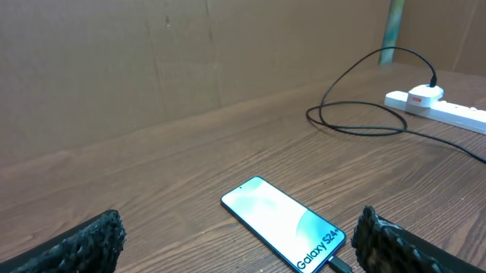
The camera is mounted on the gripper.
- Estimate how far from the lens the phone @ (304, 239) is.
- roughly 27.9 cm
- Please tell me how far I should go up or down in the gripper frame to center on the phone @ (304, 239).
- down by 15.5 cm
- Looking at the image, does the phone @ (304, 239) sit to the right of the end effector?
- yes
